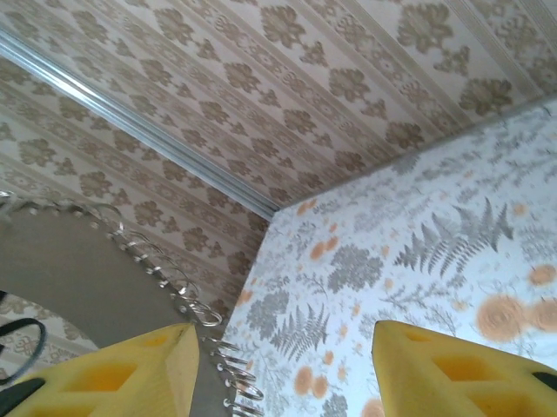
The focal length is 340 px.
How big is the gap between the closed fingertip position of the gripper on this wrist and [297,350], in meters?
0.499

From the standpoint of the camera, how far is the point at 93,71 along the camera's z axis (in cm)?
75.3

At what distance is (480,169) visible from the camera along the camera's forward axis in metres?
0.437

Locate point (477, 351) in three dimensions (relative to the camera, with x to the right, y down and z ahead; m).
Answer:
(0.042, 0.030, 0.071)

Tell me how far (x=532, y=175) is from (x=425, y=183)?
15.1 centimetres

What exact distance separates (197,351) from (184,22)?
58.6 cm

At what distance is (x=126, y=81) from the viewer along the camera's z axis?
2.437ft

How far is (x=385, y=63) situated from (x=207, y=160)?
56.1cm

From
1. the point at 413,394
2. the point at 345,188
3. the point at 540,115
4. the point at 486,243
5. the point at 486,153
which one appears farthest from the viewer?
the point at 345,188

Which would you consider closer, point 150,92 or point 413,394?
point 413,394

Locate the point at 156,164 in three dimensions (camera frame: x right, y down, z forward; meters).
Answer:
(-0.324, -0.113, 0.879)

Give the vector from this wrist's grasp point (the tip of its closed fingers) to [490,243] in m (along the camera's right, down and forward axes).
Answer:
(0.229, 0.004, 0.278)

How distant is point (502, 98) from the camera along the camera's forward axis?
18.30 inches

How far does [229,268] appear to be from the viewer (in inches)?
36.36

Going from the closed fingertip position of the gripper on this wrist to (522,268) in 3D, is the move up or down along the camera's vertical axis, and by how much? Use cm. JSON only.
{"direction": "down", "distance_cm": 2.4}

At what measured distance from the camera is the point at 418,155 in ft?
1.840

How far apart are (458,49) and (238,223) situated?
2.237 feet

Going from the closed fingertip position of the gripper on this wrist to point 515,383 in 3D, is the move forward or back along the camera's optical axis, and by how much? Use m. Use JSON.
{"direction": "back", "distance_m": 0.034}

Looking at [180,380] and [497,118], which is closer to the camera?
[180,380]

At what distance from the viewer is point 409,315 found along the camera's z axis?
0.408m

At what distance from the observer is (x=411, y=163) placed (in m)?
0.565

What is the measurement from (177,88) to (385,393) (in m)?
0.729

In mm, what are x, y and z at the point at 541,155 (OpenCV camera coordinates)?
(293, -60, 378)

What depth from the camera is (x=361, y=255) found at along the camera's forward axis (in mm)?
545

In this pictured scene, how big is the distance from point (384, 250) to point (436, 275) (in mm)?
107

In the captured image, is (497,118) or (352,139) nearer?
(497,118)

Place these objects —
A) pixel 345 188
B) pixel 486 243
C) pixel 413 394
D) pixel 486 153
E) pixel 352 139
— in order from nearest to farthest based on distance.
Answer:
pixel 413 394, pixel 486 243, pixel 486 153, pixel 352 139, pixel 345 188
